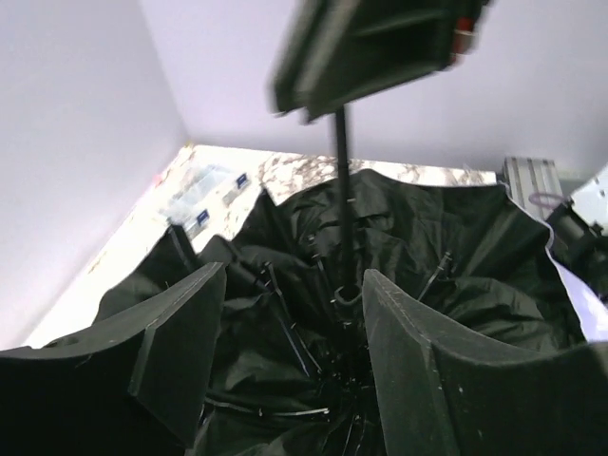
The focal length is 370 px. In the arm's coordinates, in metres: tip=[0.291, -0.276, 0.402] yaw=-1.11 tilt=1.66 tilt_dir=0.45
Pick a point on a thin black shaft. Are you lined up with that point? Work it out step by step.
Thin black shaft: at (340, 123)
Going straight down, the gripper lands at: (319, 440)
Error right in the image: about 0.025 m
Error up in the image: about 0.061 m
Image right, in the arm's axes = (cos(yaw), sin(yaw)) = (cos(-1.11), sin(-1.11)) = (0.445, -0.896)
Image up, in the arm's axes = (-sin(yaw), cos(yaw)) = (0.896, 0.445)
Move = error right * image right + error up * image up = 0.025 * (0.445, -0.896) + 0.061 * (0.896, 0.445) = (0.066, 0.005) m
Goal = tip + move = (0.291, -0.276) + (0.066, 0.005) = (0.357, -0.271) m
Length of the move = sqrt(0.066^2 + 0.005^2) = 0.066 m
Lined up (within 0.02 m)? 0.066 >= 0.02, so no
